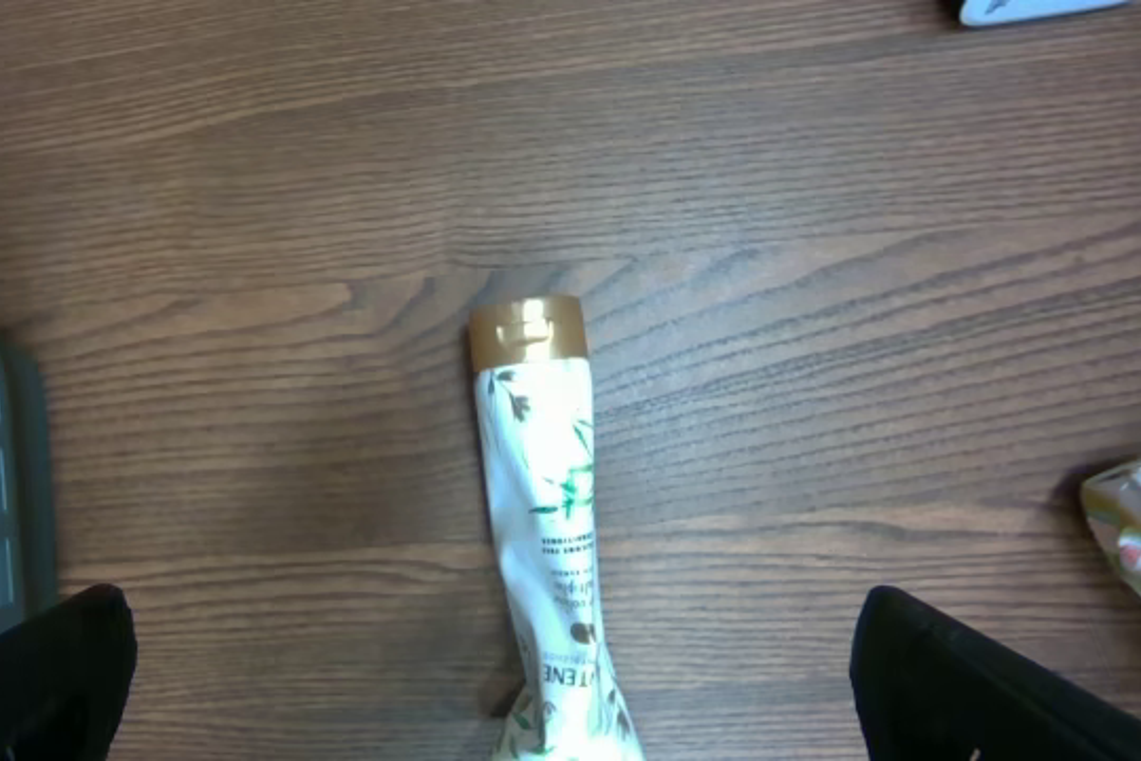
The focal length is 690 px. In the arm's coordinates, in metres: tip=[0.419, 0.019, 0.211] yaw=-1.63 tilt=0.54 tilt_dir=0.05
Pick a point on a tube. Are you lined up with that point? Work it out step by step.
Tube: at (569, 721)
Going straight down, the gripper lands at: (506, 506)
Gap right in the picture ≈ 0.024 m
Gap up in the picture ≈ -0.078 m
Picture right, in the arm's axes = (cos(yaw), sin(yaw)) = (cos(-1.63), sin(-1.63)) = (-0.059, -0.998)
Picture up, in the arm's axes = (-sin(yaw), cos(yaw)) = (0.998, -0.059)
Move = gap right × picture right + gap up × picture up = 0.024 × (-0.059, -0.998) + (-0.078) × (0.998, -0.059) = (-0.079, -0.019) m
Target = tip + move = (0.419, 0.019) + (-0.079, -0.019) = (0.340, 0.000) m
Length of the move = √((-0.079)² + (-0.019)²) = 0.081 m
Lined up (within 0.02 m)? 0.081 ≥ 0.02, so no
